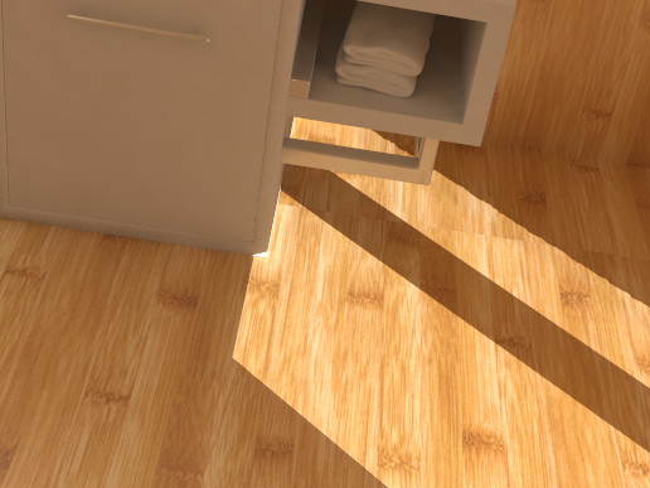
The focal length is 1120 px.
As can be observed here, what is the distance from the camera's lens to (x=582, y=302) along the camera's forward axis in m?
2.04

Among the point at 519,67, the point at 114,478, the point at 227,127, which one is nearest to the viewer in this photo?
the point at 114,478

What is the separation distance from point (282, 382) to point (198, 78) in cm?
50

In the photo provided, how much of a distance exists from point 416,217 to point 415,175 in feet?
0.86

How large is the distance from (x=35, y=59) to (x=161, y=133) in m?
0.23

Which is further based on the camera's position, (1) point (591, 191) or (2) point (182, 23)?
(1) point (591, 191)

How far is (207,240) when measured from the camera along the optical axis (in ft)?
6.60

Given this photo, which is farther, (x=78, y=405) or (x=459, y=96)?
(x=459, y=96)

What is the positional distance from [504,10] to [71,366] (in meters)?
0.86

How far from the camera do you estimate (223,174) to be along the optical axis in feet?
6.30

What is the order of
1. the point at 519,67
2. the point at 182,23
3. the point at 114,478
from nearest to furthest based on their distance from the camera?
the point at 114,478 → the point at 182,23 → the point at 519,67

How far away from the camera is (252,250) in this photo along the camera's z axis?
6.62 feet

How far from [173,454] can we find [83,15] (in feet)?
2.22

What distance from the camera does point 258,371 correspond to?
1810 mm

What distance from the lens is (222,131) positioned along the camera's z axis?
1.87m

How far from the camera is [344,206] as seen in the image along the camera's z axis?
2.18m

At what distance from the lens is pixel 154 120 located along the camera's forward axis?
6.12ft

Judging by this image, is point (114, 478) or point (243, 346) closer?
point (114, 478)

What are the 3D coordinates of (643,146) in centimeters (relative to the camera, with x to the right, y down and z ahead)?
(70, -21, 240)

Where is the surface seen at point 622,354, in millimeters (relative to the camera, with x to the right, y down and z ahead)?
(524, 196, 1944)

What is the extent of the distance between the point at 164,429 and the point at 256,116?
0.52 meters

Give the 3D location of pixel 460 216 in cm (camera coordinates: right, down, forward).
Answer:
(27, -5, 220)

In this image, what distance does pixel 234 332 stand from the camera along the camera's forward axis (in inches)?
73.7
